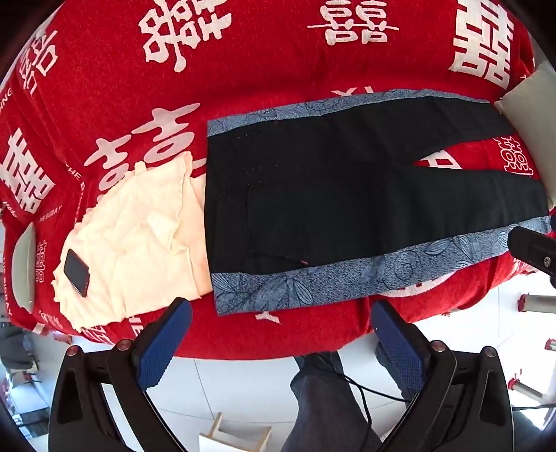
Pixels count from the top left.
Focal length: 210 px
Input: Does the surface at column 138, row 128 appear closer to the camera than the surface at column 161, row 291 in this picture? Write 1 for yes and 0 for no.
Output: 0
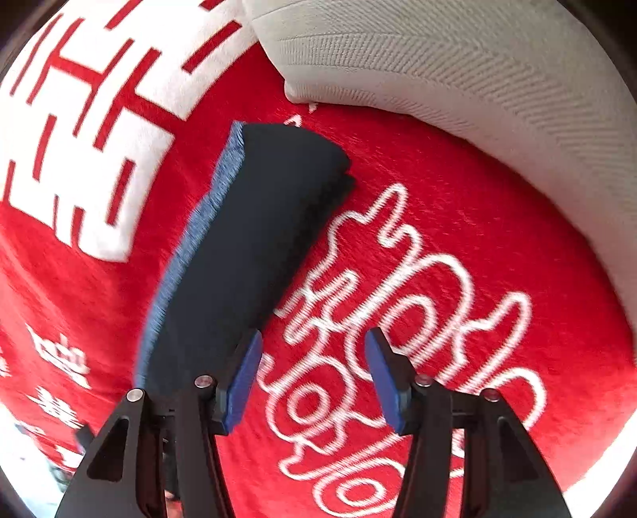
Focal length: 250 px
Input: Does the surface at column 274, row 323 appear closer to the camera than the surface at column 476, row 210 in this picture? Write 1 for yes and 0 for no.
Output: 0
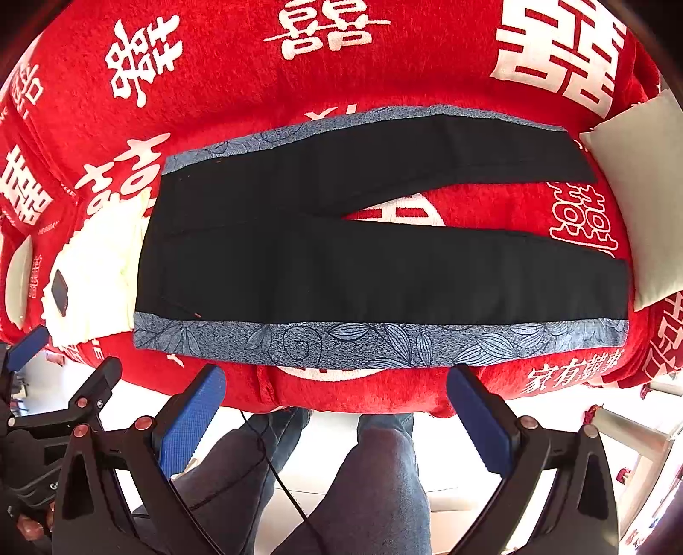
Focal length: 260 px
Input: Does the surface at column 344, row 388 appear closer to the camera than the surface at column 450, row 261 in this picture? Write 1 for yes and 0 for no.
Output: 0
